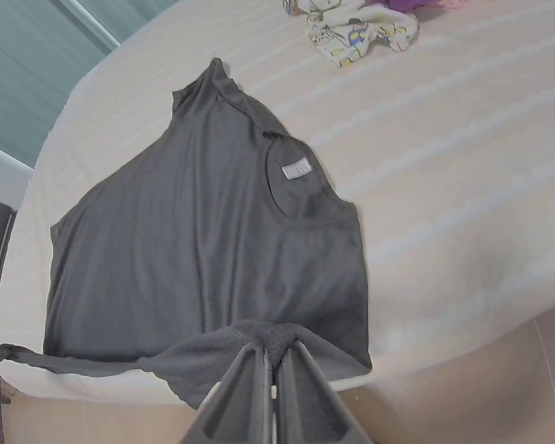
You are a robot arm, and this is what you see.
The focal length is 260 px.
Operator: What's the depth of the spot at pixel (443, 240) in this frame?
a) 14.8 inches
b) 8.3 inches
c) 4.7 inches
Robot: b
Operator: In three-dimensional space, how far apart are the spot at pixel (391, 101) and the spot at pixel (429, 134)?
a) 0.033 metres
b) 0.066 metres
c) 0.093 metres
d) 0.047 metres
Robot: b
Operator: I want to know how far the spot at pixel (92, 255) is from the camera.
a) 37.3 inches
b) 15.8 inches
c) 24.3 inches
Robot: b
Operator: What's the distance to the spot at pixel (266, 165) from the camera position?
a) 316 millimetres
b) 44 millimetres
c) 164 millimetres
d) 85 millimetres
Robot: a
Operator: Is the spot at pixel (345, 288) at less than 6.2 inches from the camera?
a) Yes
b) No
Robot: b
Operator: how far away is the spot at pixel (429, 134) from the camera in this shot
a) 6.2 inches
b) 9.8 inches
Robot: b
